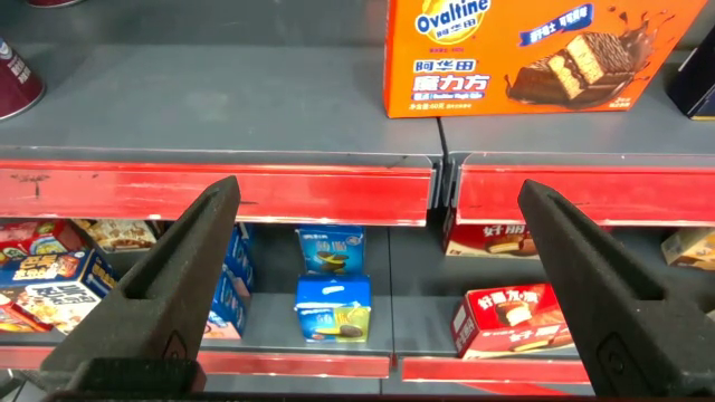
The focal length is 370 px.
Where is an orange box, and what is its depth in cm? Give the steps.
Position in the image: (487, 56)
Opposite edges: (385, 58), (665, 58)
Size in the image = 665 - 385 = 280 px
Real size ≈ 17.6 cm
Depth = focal length * real size / size in the image = 370 * 17.6 / 280 = 23.3 cm
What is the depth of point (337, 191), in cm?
23.8
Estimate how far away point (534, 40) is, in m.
0.217
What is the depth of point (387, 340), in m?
0.569
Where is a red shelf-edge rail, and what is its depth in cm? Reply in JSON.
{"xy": [53, 189], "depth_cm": 24.1}
